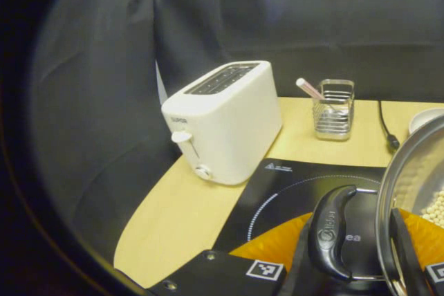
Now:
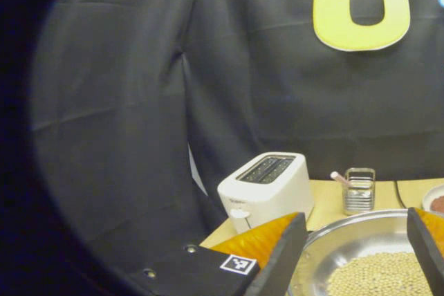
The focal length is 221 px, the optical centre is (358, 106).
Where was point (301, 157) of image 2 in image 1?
[266, 64]
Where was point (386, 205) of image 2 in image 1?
[366, 128]
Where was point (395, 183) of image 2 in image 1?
[379, 103]
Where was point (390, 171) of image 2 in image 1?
[374, 89]
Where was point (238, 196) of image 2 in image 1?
[180, 112]
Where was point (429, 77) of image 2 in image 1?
out of view
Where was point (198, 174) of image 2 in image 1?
hidden
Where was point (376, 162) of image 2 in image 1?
[358, 77]
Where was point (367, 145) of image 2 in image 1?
[349, 60]
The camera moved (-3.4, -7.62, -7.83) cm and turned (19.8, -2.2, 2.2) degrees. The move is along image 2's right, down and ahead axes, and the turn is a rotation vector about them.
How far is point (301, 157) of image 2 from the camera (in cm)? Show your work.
In image 1: (266, 64)
Lens distortion: too large to triangulate
Depth by eye ≈ 50.5 cm
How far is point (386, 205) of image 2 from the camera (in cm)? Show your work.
In image 1: (366, 128)
Lens distortion: too large to triangulate
Depth by eye ≈ 54.0 cm
